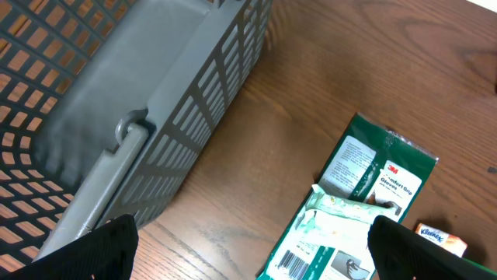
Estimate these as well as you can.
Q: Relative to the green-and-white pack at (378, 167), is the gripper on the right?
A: no
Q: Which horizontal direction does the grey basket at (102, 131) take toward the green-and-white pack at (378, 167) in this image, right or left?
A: right
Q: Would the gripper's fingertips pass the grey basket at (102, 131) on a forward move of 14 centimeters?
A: no
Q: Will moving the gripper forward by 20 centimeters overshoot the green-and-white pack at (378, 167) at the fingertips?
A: no
